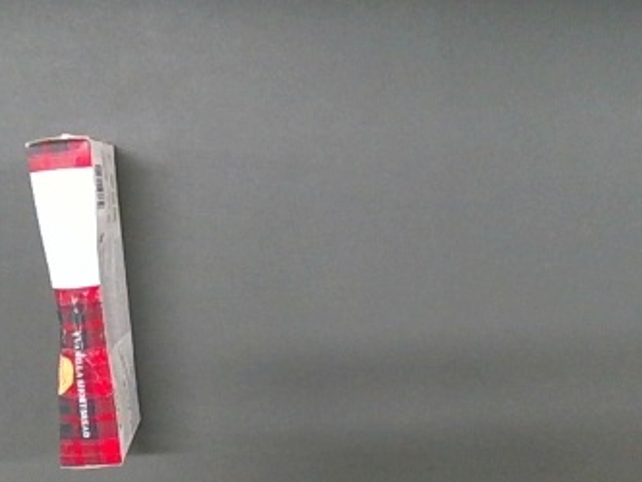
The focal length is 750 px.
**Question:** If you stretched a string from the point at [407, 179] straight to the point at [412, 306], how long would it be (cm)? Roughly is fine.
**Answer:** 9

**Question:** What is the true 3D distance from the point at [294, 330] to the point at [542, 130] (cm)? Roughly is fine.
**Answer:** 22

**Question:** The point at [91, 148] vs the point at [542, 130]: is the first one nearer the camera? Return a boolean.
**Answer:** true

